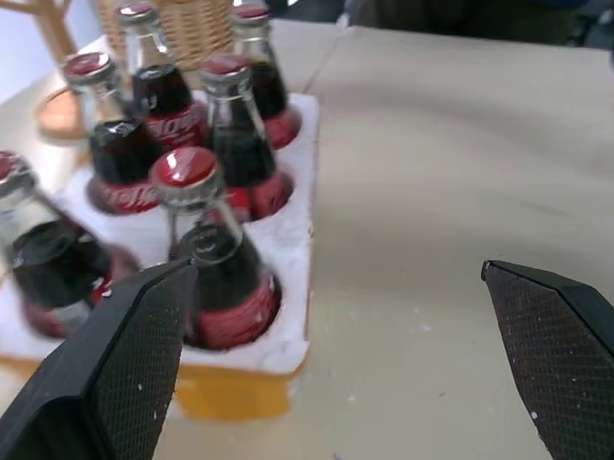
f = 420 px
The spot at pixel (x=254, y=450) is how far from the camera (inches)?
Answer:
10.0 in.
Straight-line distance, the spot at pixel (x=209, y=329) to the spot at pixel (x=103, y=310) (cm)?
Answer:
13.9 cm.
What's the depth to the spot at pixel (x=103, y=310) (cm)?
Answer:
7.0 cm.
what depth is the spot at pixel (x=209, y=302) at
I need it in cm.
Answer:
19.6 cm.
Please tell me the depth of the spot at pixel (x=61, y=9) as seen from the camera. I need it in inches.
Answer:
18.1 in.
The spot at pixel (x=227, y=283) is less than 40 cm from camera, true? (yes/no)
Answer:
Yes.
